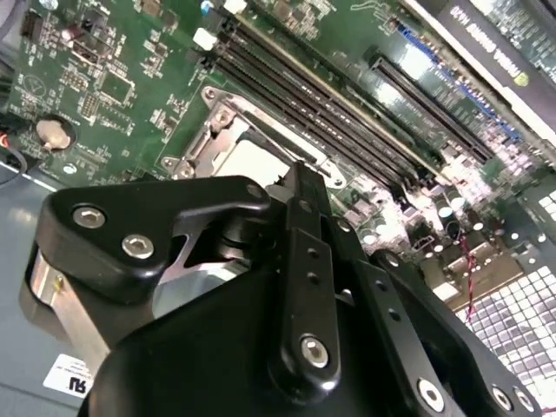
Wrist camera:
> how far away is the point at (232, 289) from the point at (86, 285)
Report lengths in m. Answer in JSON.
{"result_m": 0.030}
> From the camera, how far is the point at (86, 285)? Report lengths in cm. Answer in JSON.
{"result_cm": 7.1}
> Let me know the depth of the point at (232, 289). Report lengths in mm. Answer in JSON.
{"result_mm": 77}
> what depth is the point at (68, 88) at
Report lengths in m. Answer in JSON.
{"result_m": 0.195}
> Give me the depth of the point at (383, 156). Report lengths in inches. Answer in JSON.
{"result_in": 8.0}
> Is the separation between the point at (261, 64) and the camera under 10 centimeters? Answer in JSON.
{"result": false}
